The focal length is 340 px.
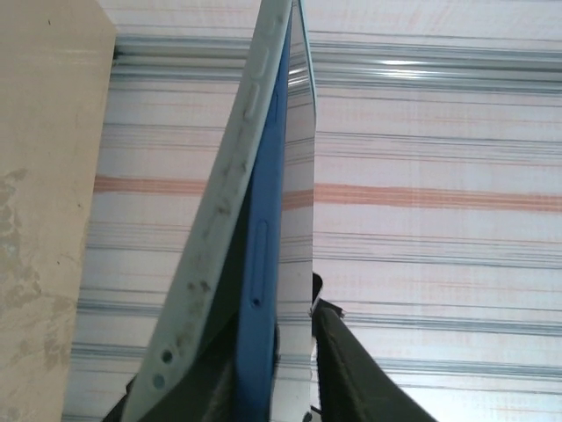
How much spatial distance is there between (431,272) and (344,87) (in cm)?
38.7

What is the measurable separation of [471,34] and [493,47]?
0.212ft

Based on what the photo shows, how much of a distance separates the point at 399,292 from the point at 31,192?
58.6cm

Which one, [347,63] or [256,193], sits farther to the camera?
[347,63]

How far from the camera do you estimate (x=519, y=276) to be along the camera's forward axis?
2.007ft

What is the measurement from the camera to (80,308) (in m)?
0.605

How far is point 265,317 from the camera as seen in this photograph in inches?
2.96

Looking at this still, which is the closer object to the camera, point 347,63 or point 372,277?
point 372,277

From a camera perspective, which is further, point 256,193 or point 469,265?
point 469,265

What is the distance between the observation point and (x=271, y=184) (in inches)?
3.37

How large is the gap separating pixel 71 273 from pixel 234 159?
54.2 centimetres

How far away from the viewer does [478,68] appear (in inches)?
25.46

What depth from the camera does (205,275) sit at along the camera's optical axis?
0.260 feet

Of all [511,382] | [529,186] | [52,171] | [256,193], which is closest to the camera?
[256,193]

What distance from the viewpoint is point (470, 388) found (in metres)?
0.581

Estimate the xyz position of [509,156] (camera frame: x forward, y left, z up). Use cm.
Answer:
(64.8, -44.4, 9.9)

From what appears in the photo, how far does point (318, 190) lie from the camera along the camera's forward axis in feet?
2.097

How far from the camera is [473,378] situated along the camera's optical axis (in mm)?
584

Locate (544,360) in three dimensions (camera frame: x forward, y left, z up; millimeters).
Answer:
(588, -464, -262)

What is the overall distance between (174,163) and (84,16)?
26.7cm

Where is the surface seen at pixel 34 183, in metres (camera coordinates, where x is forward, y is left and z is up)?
(0.435, 0.312, 0.033)

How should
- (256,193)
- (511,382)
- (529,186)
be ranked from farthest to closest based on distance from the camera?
(529,186) > (511,382) > (256,193)

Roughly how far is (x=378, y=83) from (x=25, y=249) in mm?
642
